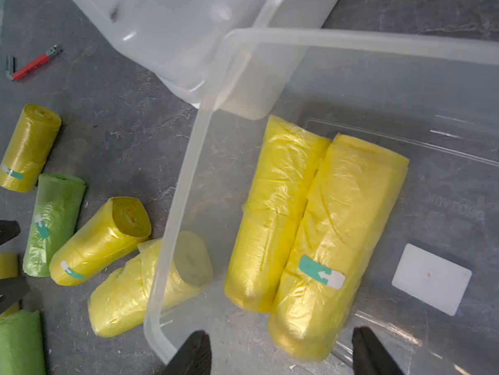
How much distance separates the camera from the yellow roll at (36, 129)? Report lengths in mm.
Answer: 410
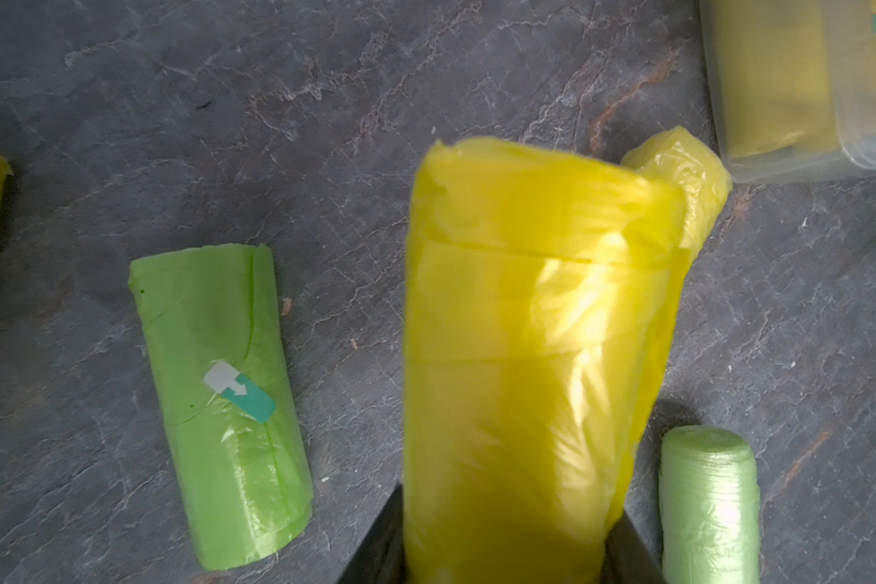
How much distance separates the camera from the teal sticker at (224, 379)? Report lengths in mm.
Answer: 156
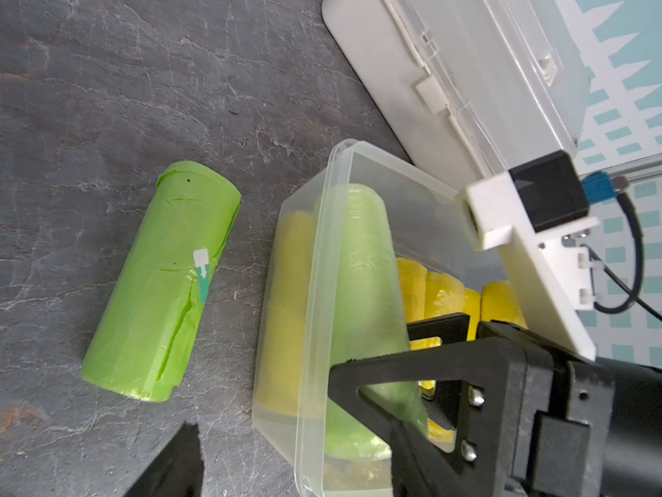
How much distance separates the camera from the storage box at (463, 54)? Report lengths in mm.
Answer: 275
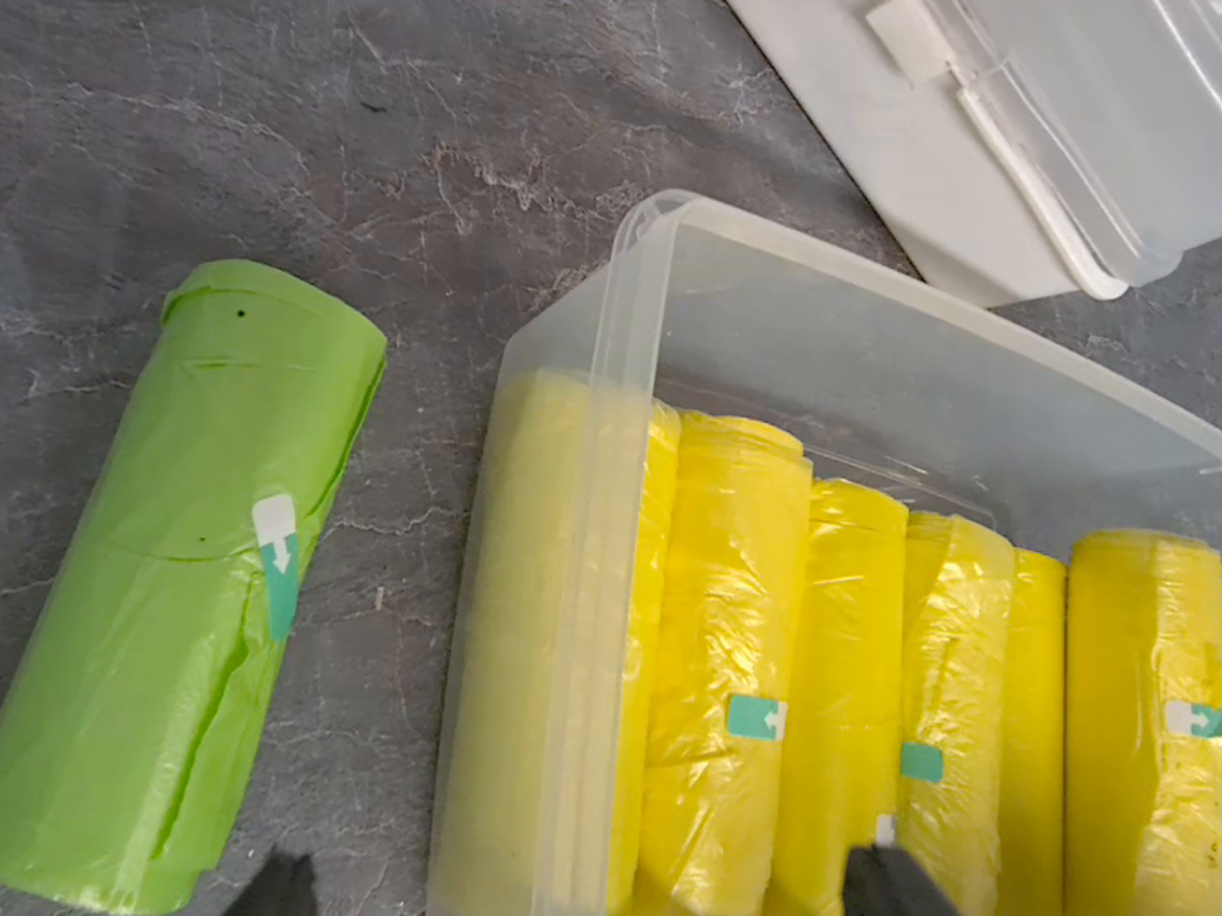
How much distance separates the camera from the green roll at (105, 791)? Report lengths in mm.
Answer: 171
